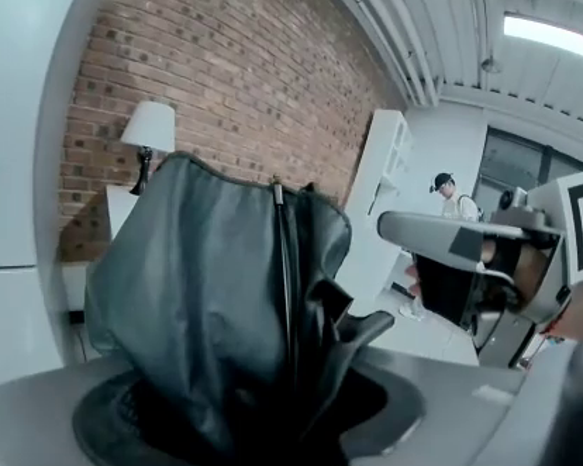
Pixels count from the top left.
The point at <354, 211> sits 2197 millimeters from the camera.
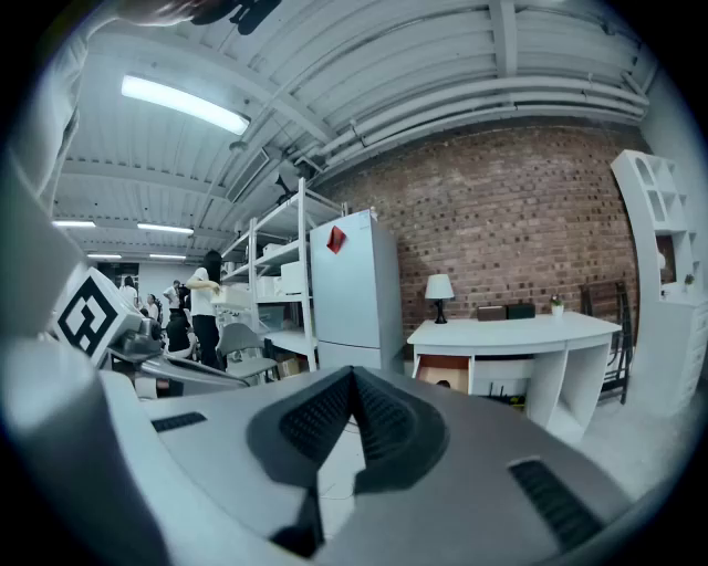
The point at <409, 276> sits 1413 millimeters from the camera.
